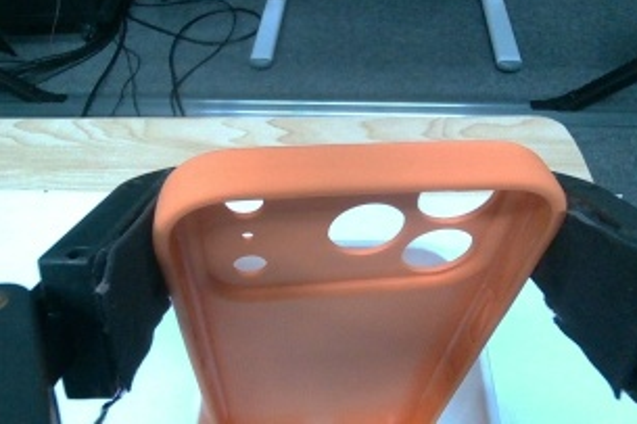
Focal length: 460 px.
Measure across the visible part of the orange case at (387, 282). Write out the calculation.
Real span ≈ 6.7 cm
Opposite edges: (171, 290), (524, 278)
Span in pixels = √((524 - 171)² + (290 - 278)²) = 353 px
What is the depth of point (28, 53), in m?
1.516
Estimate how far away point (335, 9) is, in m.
1.601
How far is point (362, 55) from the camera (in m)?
1.433
